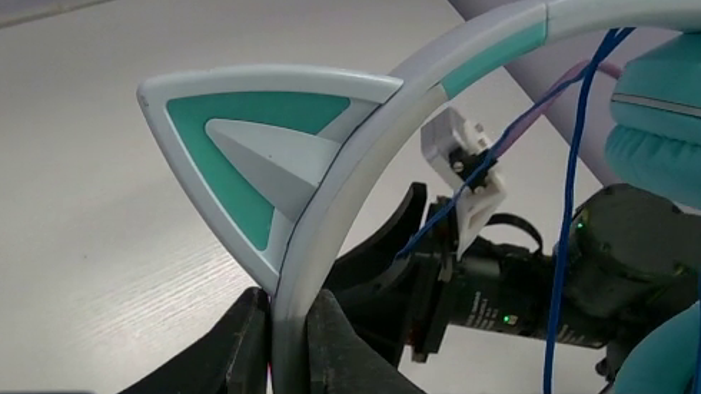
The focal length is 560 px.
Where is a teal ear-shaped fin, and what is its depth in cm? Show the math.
Location: (251, 136)
Edges: (159, 77), (322, 178)
Apparent size = √((322 − 159)² + (178 − 77)²) = 192 px
True size ≈ 3.8 cm
Depth = focal length × true size / apparent size = 560 × 3.8 / 192 = 11.1 cm
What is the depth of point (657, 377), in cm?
17.5
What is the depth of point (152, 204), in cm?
57.4
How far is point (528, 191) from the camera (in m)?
0.741
